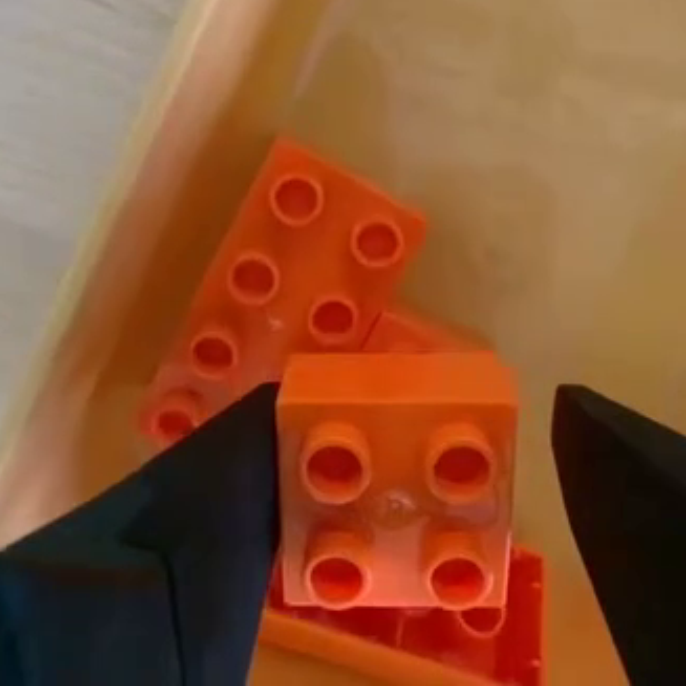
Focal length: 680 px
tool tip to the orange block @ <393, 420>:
0.9in.
